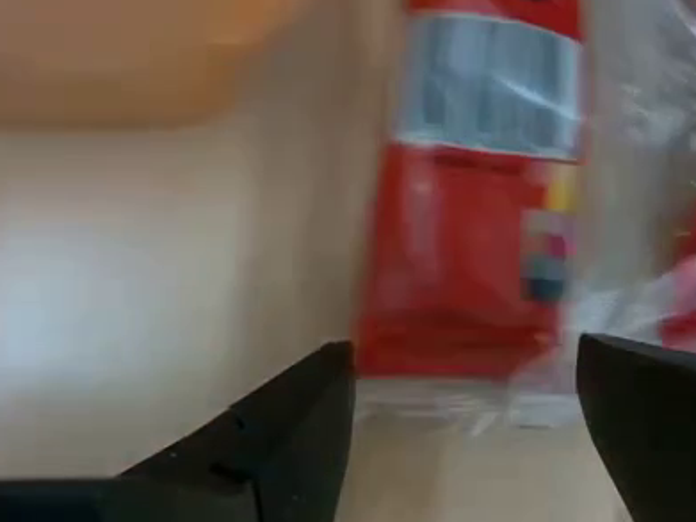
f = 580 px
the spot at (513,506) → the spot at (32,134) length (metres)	0.14
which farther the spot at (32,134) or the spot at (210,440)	spot at (32,134)
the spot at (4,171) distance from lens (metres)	0.12
